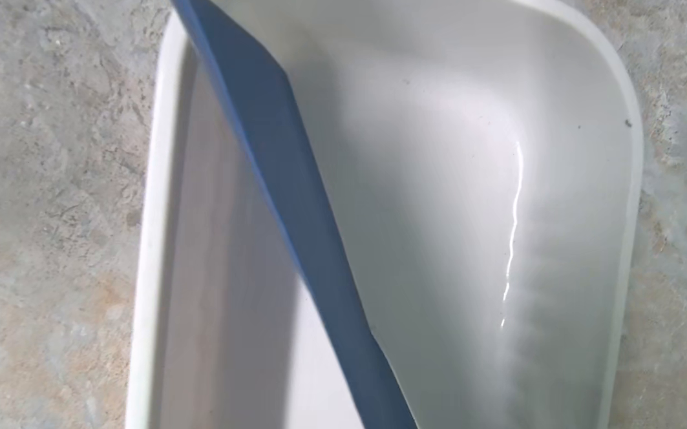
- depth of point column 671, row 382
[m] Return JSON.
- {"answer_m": 0.240}
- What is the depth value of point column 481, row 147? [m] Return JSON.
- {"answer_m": 0.206}
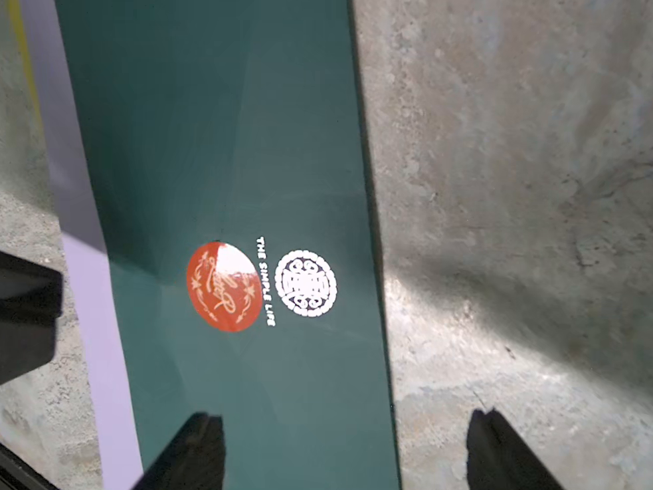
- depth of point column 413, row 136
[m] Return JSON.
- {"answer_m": 0.121}
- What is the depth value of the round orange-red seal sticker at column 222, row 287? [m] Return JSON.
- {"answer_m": 0.164}
